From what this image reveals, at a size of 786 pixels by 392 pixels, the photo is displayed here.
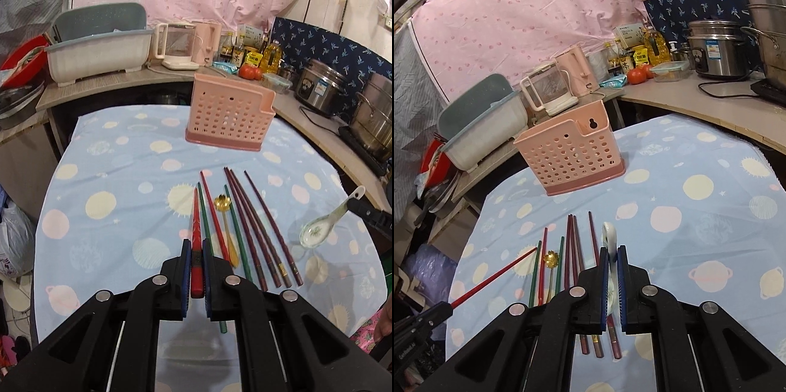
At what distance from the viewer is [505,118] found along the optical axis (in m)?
0.682

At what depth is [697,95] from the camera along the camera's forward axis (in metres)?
0.483

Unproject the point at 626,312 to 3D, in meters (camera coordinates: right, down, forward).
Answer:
(0.012, 0.043, 0.062)

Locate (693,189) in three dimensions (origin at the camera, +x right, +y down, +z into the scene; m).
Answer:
(0.166, -0.013, 0.284)

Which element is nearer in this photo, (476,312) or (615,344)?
(615,344)

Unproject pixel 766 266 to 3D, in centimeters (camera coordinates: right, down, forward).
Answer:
(20.7, 8.3, 14.8)

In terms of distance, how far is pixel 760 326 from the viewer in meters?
0.107

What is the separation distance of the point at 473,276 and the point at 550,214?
232 millimetres

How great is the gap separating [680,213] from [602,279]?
0.723 feet

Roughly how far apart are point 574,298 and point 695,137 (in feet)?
1.427

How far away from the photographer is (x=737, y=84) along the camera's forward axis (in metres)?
0.467

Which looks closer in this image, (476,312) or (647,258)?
(647,258)

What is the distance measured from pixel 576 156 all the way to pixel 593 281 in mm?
307

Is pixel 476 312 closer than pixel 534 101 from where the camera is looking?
Yes

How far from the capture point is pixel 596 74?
3.237ft

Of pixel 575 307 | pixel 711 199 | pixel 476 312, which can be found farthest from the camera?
pixel 476 312

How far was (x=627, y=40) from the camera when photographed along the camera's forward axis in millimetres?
895

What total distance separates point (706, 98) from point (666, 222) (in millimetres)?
448

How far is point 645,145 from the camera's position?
1.430 ft

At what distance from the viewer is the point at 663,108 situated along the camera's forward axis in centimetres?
52.1

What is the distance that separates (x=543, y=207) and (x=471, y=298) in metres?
0.261

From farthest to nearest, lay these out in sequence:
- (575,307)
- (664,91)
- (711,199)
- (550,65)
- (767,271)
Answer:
(550,65) → (664,91) → (711,199) → (767,271) → (575,307)

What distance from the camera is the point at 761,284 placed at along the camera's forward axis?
0.456ft
